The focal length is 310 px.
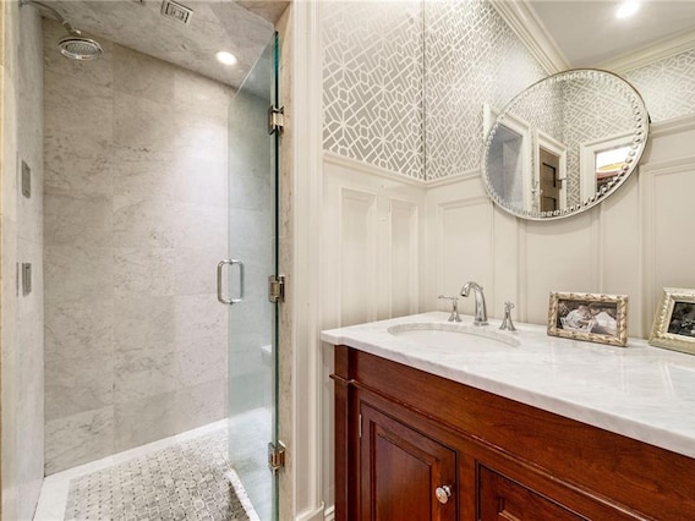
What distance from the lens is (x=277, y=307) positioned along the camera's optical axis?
1218mm

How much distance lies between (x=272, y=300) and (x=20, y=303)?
88 cm

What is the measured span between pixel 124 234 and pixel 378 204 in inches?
61.4

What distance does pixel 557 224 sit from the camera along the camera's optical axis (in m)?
1.10

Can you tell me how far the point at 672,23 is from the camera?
2.86ft

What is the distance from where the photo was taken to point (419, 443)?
2.70 feet

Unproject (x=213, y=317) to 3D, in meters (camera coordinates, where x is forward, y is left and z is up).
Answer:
(2.19, 0.92, -0.40)

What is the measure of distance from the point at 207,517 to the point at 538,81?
2.29m

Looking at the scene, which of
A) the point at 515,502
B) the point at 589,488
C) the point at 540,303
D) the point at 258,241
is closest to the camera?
the point at 589,488

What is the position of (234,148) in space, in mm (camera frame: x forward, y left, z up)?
(2016, 718, 714)

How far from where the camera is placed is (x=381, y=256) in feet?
4.49

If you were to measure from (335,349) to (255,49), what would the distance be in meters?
1.87

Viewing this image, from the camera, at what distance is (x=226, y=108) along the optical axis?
2267mm

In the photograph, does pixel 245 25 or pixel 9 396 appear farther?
pixel 245 25

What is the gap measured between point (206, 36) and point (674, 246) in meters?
2.34

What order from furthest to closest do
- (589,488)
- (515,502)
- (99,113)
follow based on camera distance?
(99,113) > (515,502) > (589,488)

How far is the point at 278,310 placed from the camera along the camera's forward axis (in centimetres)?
121

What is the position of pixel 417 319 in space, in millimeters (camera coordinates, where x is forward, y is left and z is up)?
(1309, -302, -253)

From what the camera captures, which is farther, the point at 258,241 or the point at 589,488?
the point at 258,241

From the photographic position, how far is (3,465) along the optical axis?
828 mm

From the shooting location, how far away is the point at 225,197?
7.33 ft

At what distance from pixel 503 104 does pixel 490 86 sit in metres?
0.14

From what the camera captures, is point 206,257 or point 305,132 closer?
point 305,132
